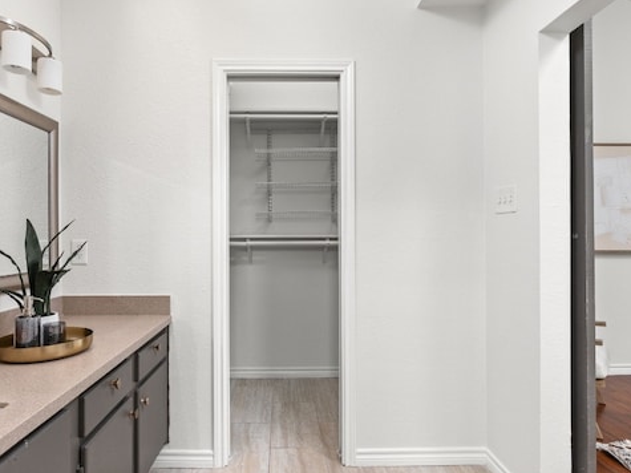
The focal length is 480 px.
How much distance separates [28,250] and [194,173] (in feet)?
3.13

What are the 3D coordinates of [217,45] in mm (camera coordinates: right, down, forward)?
(-495, -955, 2398)

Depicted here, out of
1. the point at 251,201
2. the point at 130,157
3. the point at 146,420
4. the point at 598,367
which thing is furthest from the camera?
the point at 251,201

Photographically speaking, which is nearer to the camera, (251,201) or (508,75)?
(508,75)

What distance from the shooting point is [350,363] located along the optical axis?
2.43 meters

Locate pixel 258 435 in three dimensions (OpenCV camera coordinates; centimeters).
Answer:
(-33, 115, 277)

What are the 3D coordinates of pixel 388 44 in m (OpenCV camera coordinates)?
(0.36, -0.96, 2.46)

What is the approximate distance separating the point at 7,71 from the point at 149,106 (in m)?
0.69

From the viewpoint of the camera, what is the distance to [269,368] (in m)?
3.94

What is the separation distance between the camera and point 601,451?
2.57 metres

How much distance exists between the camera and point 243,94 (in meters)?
3.73

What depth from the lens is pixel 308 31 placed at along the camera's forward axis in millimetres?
2436

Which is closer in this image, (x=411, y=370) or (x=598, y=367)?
(x=411, y=370)

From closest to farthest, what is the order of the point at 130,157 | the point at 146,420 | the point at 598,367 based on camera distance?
the point at 146,420 → the point at 130,157 → the point at 598,367

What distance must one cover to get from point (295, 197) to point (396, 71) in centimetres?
164

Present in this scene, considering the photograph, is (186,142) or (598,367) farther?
(598,367)

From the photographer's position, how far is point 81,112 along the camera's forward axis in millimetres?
2347

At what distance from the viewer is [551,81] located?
1.99m

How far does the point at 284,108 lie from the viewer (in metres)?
3.74

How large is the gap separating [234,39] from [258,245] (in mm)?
1723

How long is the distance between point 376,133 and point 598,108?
2476 millimetres

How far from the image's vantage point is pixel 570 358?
2025 millimetres

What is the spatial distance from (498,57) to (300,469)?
219cm
